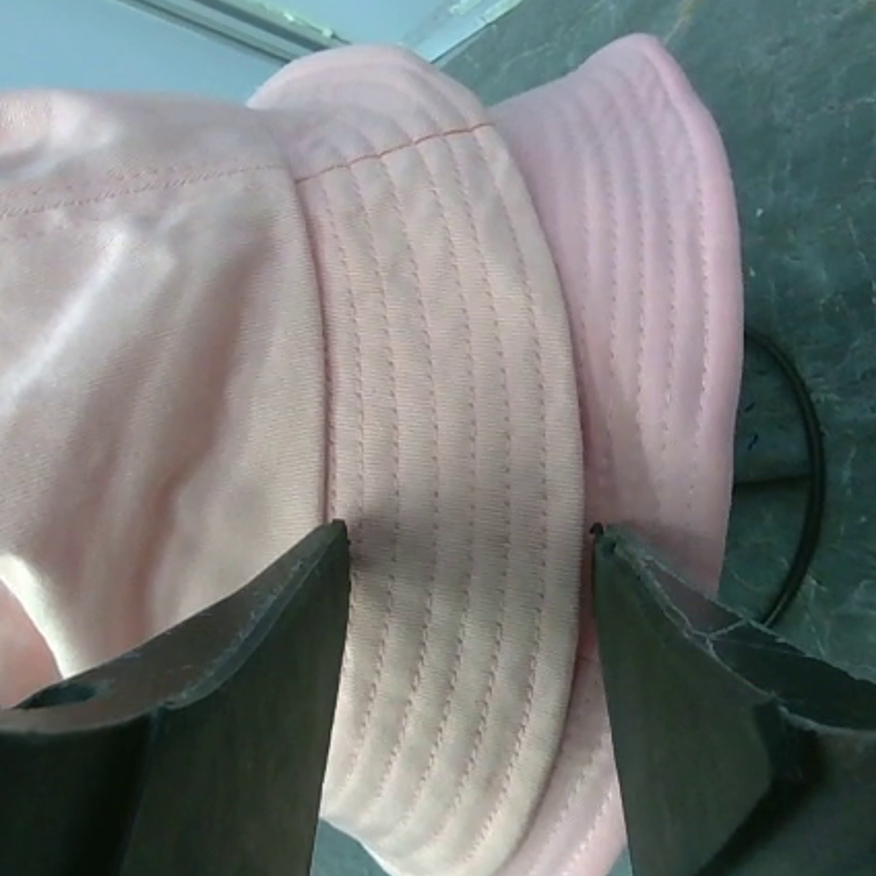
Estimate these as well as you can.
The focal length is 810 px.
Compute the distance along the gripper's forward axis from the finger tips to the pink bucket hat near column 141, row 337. About 2.6 centimeters.
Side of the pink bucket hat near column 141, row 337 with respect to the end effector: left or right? From what I can see, left.
